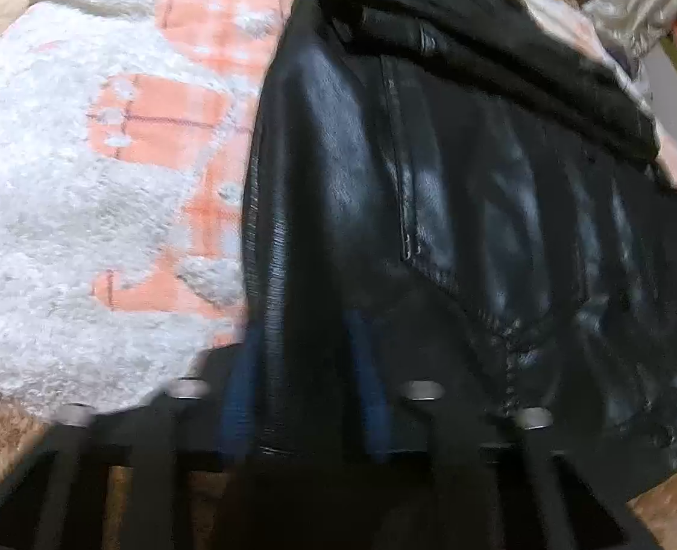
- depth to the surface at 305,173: 0.127 m
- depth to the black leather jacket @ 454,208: 0.153 m
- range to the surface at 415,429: 0.074 m
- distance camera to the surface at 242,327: 0.115 m
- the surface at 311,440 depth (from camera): 0.096 m
